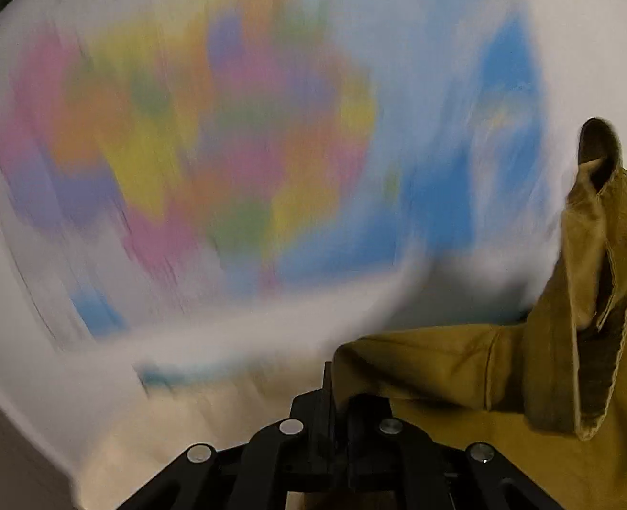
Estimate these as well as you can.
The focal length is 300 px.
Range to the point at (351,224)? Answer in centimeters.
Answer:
33.5
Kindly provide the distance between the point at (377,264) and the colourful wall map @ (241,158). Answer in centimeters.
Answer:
20.4
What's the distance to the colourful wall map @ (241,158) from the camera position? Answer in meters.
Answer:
0.302
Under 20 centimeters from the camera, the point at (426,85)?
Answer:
no
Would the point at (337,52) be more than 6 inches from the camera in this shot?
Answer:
yes
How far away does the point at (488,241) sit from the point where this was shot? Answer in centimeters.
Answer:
34.0
